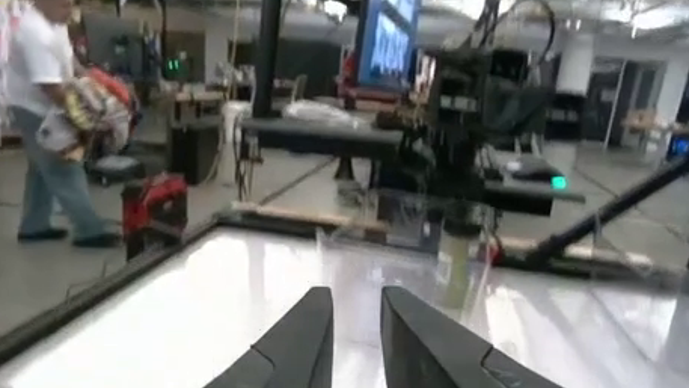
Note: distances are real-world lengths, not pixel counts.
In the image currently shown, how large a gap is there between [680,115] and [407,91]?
3819 mm

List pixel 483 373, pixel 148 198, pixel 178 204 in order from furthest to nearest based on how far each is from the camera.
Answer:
pixel 178 204 → pixel 148 198 → pixel 483 373

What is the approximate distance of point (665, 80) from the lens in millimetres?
4103

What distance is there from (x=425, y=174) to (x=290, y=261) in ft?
0.78

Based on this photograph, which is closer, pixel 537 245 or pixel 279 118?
pixel 537 245

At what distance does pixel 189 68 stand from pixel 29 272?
2983mm

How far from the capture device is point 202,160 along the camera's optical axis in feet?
15.47

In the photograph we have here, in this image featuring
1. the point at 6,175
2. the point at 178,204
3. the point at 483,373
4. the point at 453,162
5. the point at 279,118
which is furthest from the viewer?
the point at 6,175

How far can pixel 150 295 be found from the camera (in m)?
0.54

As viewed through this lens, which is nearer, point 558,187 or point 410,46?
point 558,187

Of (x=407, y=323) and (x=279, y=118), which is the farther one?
(x=279, y=118)

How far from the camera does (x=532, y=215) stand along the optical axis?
44.37 inches

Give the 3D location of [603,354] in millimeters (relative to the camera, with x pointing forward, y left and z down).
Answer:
(515, -270, 167)

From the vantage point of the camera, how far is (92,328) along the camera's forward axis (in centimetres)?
46.1

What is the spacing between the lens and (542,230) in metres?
1.12

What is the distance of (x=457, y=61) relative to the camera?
1.998 ft

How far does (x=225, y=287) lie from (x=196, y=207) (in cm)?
350.1

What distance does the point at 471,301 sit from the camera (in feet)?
1.89

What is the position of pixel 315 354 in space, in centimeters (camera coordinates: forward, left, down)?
(7.2, 0.4, 2.4)

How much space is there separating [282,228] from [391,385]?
722 millimetres

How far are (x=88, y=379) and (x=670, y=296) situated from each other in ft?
1.84

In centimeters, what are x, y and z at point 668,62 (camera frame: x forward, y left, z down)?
(406.7, -255.8, -103.2)

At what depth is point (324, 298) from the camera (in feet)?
0.32
